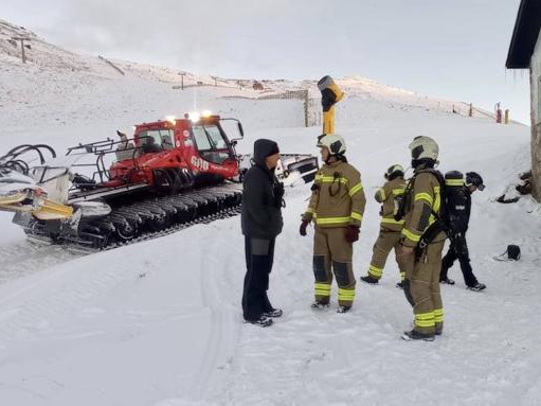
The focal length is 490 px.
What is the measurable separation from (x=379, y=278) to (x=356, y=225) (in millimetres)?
1722

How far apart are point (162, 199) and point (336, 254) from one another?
6.33 meters

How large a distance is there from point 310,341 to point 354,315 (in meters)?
0.81

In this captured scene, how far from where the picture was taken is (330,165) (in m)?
4.88

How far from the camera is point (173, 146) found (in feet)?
36.6

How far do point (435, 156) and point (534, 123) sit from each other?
7162 millimetres

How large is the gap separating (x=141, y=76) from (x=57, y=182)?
57613 mm

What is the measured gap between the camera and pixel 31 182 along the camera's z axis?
26.4 ft

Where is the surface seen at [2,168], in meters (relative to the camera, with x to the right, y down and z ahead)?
(-4.71, -0.61, 8.60)

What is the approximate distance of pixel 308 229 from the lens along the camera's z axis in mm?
8548

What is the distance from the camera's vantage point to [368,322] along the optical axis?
4525mm

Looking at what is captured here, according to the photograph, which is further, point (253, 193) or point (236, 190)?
point (236, 190)

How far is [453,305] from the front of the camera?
5.22 meters

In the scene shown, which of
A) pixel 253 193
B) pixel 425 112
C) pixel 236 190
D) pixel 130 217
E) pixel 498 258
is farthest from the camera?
pixel 425 112

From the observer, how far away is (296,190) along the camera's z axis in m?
13.6

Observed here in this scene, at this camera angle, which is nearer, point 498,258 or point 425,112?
point 498,258

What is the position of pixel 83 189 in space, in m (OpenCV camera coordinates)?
(-4.01, -0.29, 10.49)

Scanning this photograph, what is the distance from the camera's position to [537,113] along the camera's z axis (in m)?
10.0

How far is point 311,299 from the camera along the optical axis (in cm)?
534

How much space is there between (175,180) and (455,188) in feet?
21.8

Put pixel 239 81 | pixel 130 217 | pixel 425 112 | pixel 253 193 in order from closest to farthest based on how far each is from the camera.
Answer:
1. pixel 253 193
2. pixel 130 217
3. pixel 425 112
4. pixel 239 81

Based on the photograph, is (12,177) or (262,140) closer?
(262,140)

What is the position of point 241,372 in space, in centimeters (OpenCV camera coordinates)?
(-20, 120, 349)
